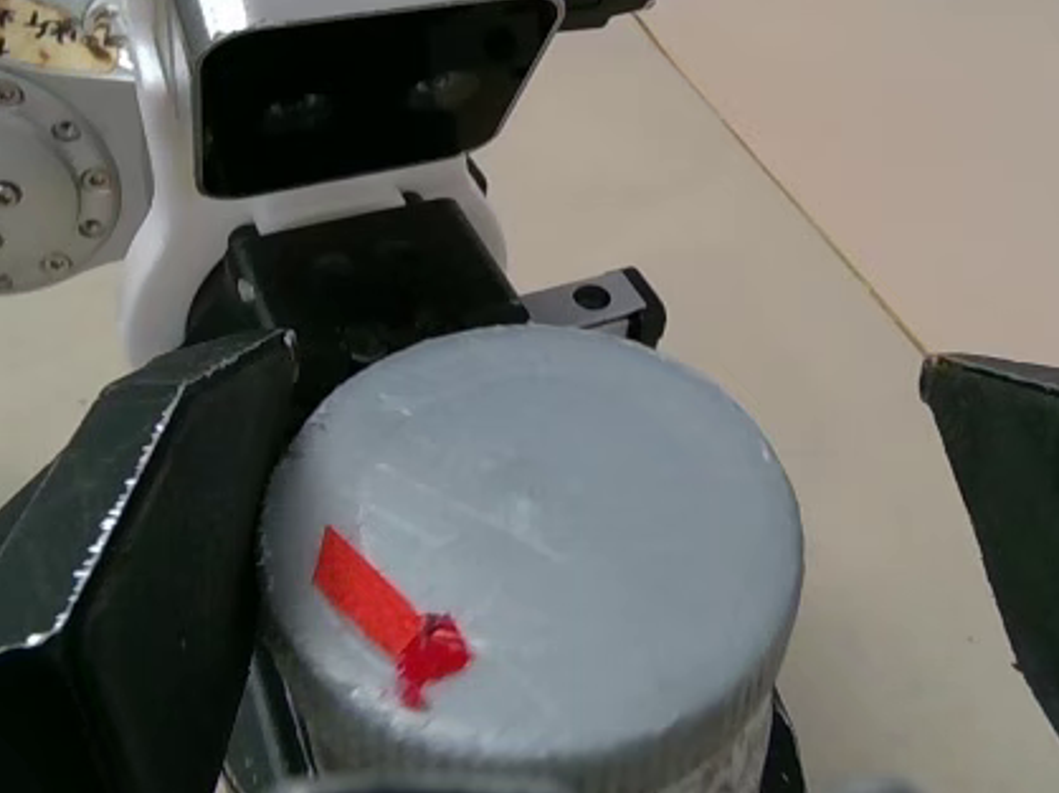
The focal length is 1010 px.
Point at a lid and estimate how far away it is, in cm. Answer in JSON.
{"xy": [530, 548], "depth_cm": 8.1}
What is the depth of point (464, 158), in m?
0.15
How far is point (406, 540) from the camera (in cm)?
8.1
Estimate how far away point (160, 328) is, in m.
0.15
